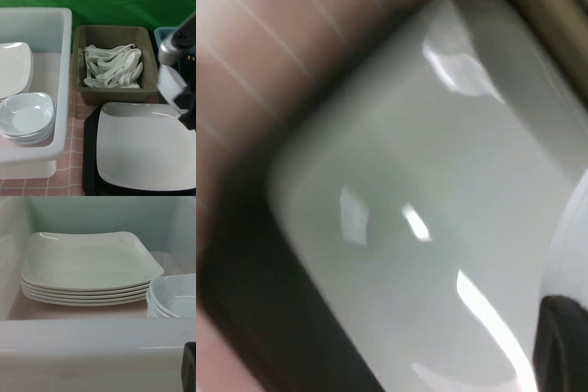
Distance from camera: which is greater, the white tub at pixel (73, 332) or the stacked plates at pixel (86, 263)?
The stacked plates
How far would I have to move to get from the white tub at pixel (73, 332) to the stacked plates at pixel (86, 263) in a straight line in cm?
Approx. 33 centimeters
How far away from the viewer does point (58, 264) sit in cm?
Approx. 45 centimeters
